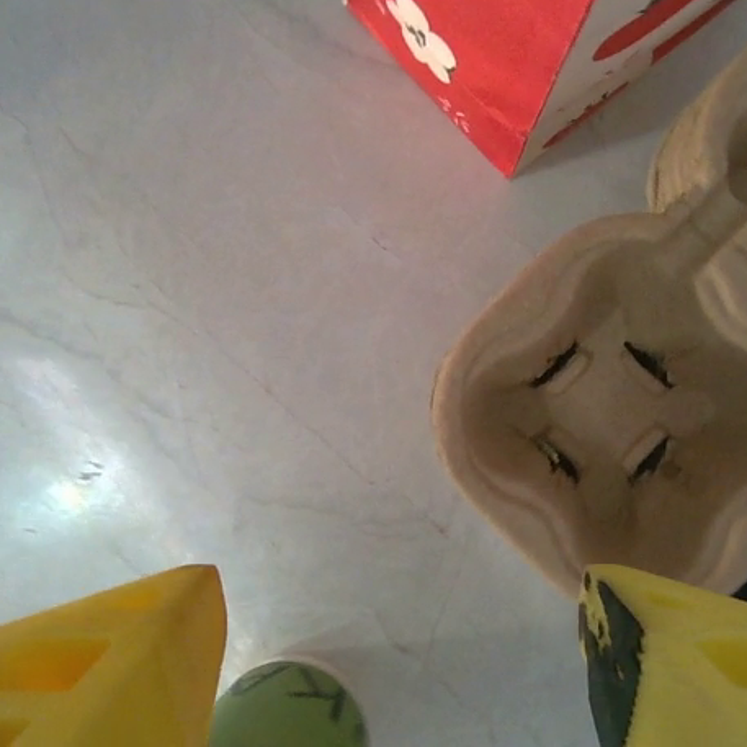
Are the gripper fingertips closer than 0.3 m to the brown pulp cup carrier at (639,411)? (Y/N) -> Y
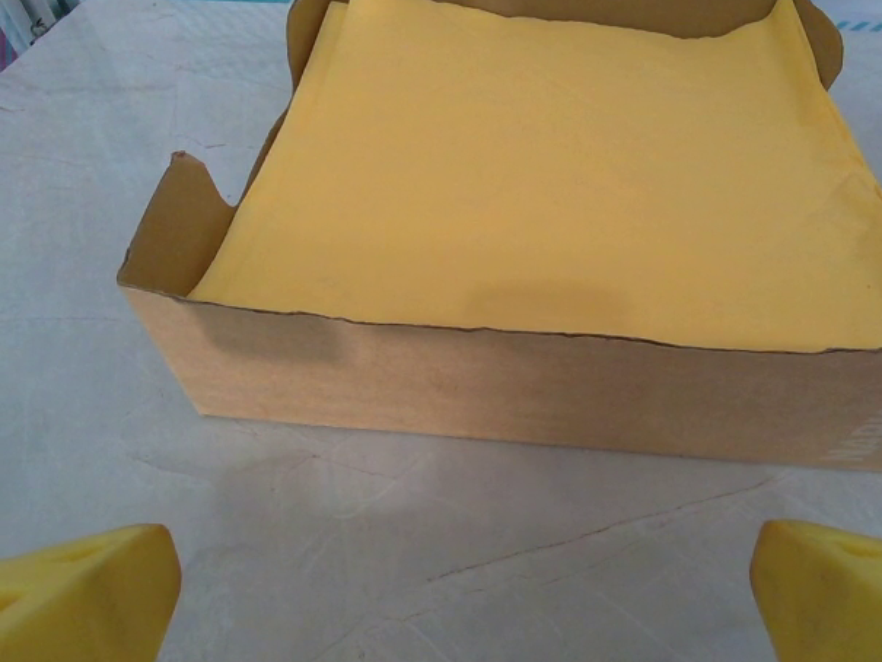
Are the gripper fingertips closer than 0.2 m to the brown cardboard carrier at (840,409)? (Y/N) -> Y
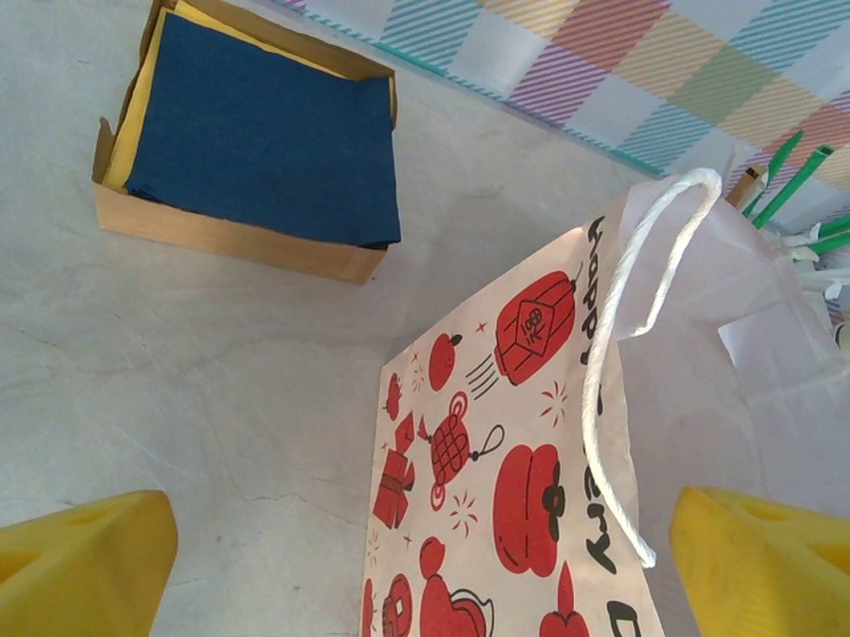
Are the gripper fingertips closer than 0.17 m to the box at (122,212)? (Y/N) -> N
